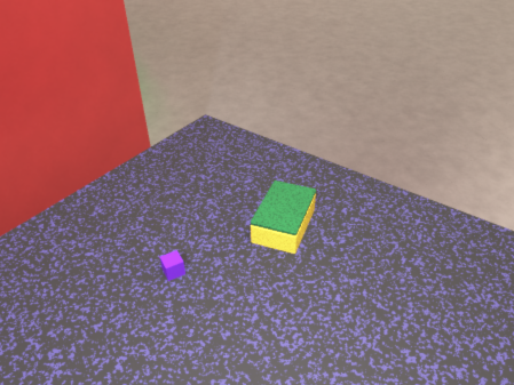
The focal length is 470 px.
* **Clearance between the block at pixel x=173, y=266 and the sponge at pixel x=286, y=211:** 0.098m
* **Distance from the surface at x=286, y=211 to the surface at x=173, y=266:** 0.164m
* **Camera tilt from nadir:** 52°
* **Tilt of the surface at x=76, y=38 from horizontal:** 90°
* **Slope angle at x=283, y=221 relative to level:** 0°
